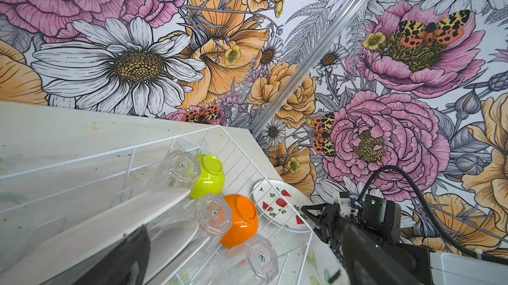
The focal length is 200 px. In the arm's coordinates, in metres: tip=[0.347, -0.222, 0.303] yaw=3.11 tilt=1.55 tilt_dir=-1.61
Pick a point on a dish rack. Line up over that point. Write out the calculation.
Dish rack: at (31, 204)
Where the gripper would land: below the image
Gap right in the image ≈ -0.174 m
Gap up in the image ≈ 0.144 m
Image right, in the arm's axes = (cos(yaw), sin(yaw)) = (cos(3.11), sin(3.11)) = (-1.000, 0.032)
Image up, in the arm's axes = (-sin(yaw), cos(yaw)) = (-0.032, -1.000)
Move = gap right · image right + gap up · image up = -0.174 · (-1.000, 0.032) + 0.144 · (-0.032, -1.000) = (0.169, -0.150) m
Goal = tip + move = (0.347, -0.222) + (0.169, -0.150) = (0.516, -0.372) m
Distance to move = √(0.169² + (-0.150)²) = 0.226 m
Lined up before moving (within 0.02 m)? 0.226 ≥ 0.02, so no
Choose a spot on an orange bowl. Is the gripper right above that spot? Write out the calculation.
Orange bowl: at (243, 229)
Where the gripper would land: below the image
Gap right in the image ≈ 0.142 m
Gap up in the image ≈ 0.191 m
Image right, in the arm's axes = (cos(yaw), sin(yaw)) = (cos(3.11), sin(3.11)) = (-1.000, 0.032)
Image up, in the arm's axes = (-sin(yaw), cos(yaw)) = (-0.032, -1.000)
Move = gap right · image right + gap up · image up = 0.142 · (-1.000, 0.032) + 0.191 · (-0.032, -1.000) = (-0.148, -0.186) m
Goal = tip + move = (0.347, -0.222) + (-0.148, -0.186) = (0.199, -0.408) m
Distance to move = √((-0.148)² + (-0.186)²) = 0.238 m
Lined up (within 0.02 m)? 0.238 ≥ 0.02, so no
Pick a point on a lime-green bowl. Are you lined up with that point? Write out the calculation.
Lime-green bowl: at (210, 184)
Where the gripper would land: below the image
Gap right in the image ≈ 0.059 m
Gap up in the image ≈ 0.258 m
Image right, in the arm's axes = (cos(yaw), sin(yaw)) = (cos(3.11), sin(3.11)) = (-1.000, 0.032)
Image up, in the arm's axes = (-sin(yaw), cos(yaw)) = (-0.032, -1.000)
Move = gap right · image right + gap up · image up = 0.059 · (-1.000, 0.032) + 0.258 · (-0.032, -1.000) = (-0.067, -0.256) m
Goal = tip + move = (0.347, -0.222) + (-0.067, -0.256) = (0.280, -0.478) m
Distance to move = √((-0.067)² + (-0.256)²) = 0.265 m
Lined up (within 0.02 m)? 0.265 ≥ 0.02, so no
